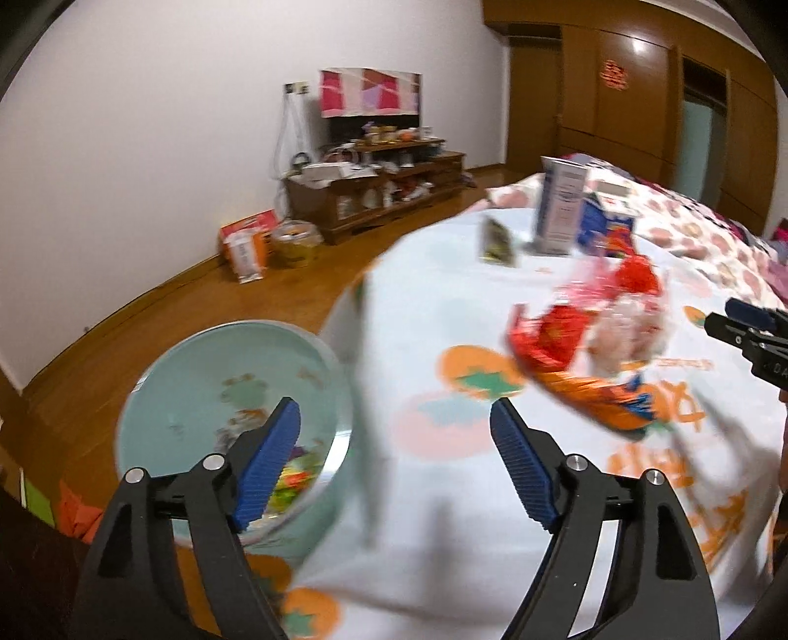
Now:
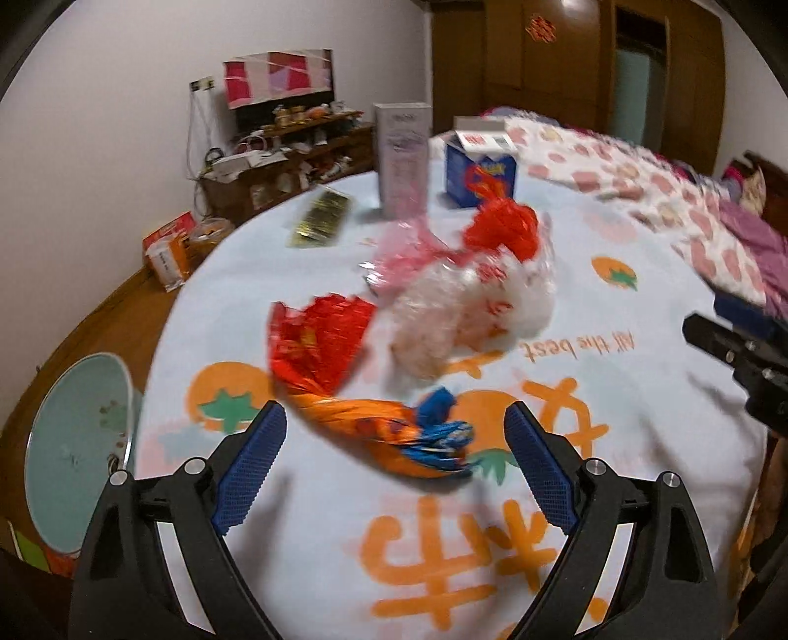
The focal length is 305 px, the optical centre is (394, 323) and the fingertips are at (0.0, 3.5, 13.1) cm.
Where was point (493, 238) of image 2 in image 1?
[635, 283]
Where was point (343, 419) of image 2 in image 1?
[588, 388]
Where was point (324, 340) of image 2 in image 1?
[564, 336]
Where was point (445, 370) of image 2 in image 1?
[620, 369]
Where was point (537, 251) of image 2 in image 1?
[661, 297]
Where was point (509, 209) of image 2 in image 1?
[646, 264]
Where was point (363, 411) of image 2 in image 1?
[600, 383]
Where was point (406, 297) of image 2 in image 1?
[614, 314]
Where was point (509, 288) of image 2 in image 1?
[660, 318]
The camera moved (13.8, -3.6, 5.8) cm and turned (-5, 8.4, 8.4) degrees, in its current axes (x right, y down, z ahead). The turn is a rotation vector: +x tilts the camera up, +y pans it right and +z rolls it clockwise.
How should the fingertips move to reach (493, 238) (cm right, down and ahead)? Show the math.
Same point in image 1: (635, 283)
Lens distortion: too large to triangulate
Depth by eye ≈ 23.3 cm
Right of the camera ≈ 8.1 cm
Down from the camera ≈ -7.0 cm
Offset = (right, down, depth) − fingertips = (8.1, -7.0, 23.3) − (0.0, 3.5, 13.1) = (8.1, -10.5, 10.2) cm
Between the fingers? no
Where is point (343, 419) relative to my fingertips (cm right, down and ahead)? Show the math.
Same point in image 1: (588, 388)
Lens distortion: too large to triangulate
Depth by eye ≈ 14.1 cm
Right of the camera ≈ -2.5 cm
Down from the camera ≈ 4.7 cm
Offset = (right, down, depth) − fingertips = (-2.5, 4.7, 14.1) − (0.0, 3.5, 13.1) = (-2.5, 1.2, 1.0) cm
Between the fingers? maybe
